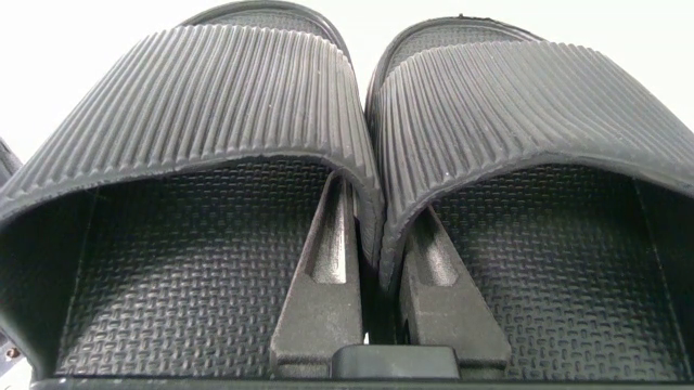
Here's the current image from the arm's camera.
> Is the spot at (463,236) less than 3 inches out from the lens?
Nope.
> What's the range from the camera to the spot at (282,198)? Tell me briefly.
4.3 inches or so.
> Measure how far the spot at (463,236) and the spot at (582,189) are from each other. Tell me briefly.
roughly 1.7 inches
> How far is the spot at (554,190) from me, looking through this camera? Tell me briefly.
Looks like 4.5 inches.
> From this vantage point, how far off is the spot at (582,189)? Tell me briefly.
4.3 inches or so.
